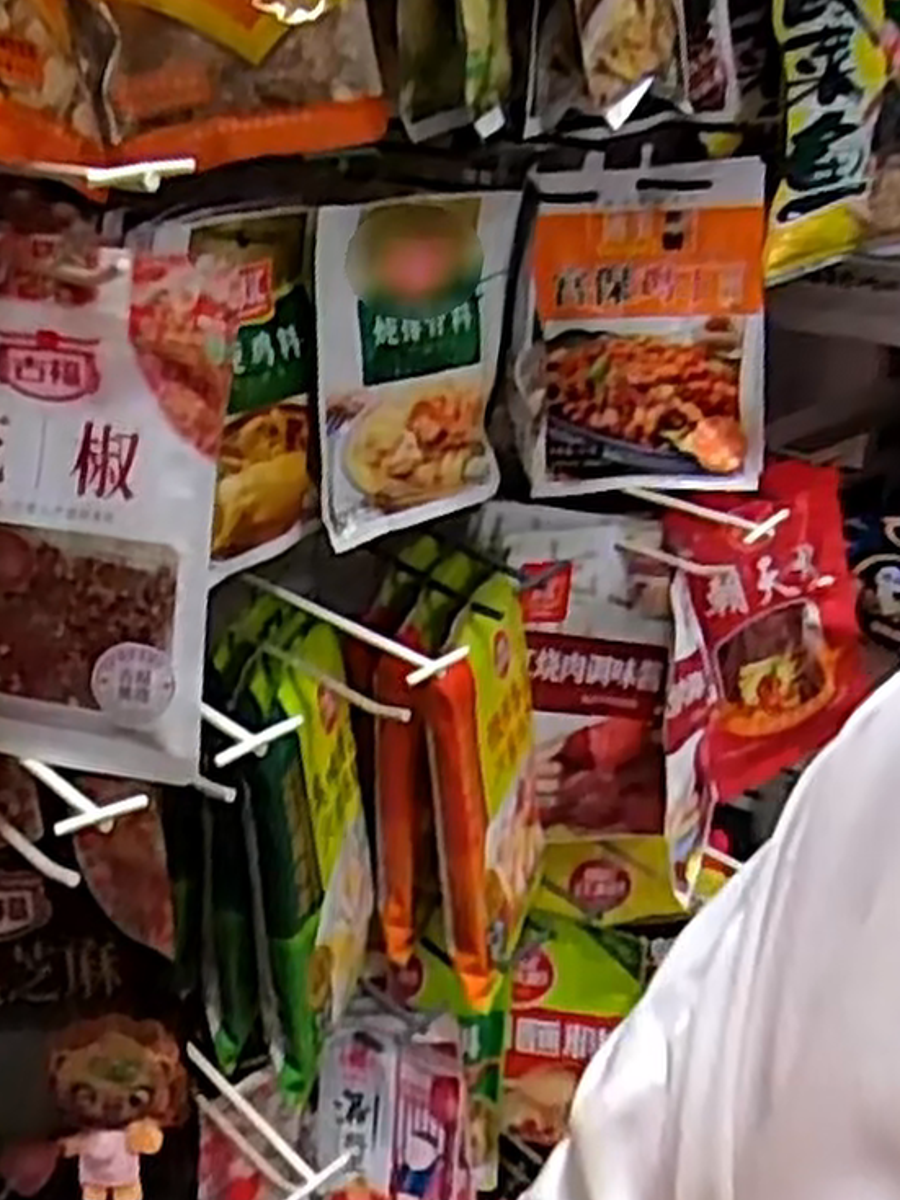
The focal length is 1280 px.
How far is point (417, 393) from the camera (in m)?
0.653
